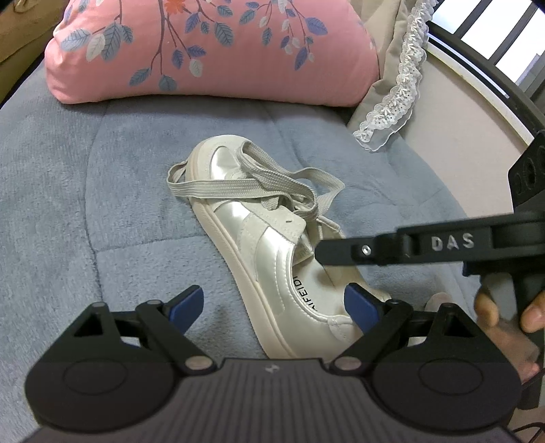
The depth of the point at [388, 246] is 12.3 cm.
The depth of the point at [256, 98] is 41.9 cm.
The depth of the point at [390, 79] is 45.2 cm.
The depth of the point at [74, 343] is 5.4 cm.
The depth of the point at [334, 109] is 59.8 cm.
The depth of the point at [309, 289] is 17.0 cm.
